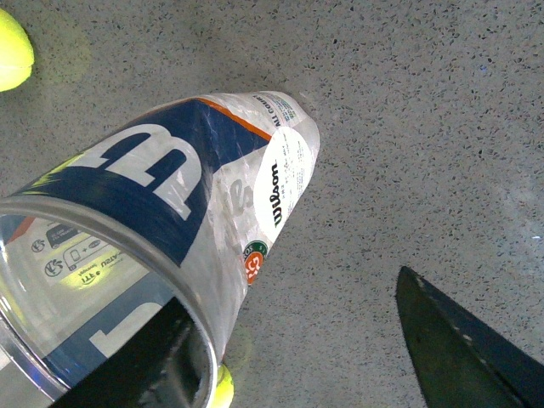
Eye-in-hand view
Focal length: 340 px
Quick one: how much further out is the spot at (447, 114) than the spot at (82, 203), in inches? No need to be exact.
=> ~6 in
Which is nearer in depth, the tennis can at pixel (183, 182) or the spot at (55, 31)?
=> the tennis can at pixel (183, 182)
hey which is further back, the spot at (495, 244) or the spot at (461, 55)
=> the spot at (495, 244)
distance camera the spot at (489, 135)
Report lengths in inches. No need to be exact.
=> ~9 in
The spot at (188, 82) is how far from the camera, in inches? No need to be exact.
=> ~10 in
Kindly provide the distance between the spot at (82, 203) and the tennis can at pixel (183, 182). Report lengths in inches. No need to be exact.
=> ~1 in
